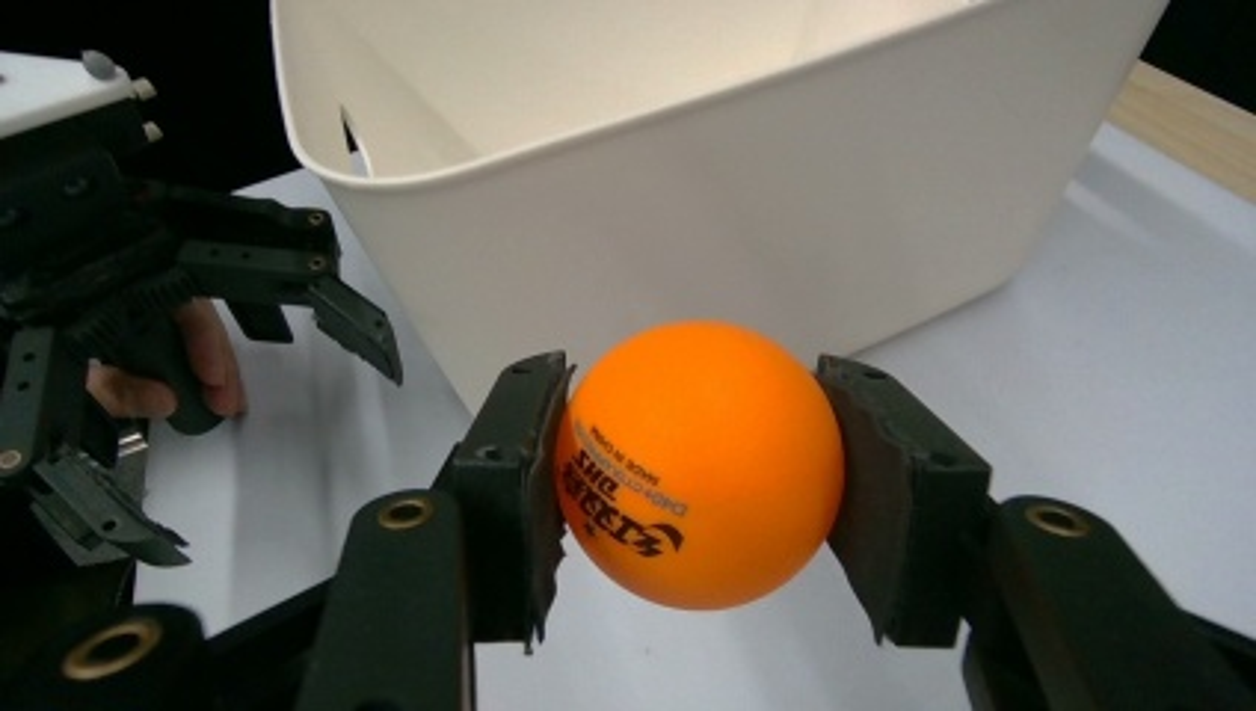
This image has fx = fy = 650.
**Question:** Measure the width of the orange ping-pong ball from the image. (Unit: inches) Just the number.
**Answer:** 1.3

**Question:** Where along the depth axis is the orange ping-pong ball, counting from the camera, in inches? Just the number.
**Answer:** 2.5

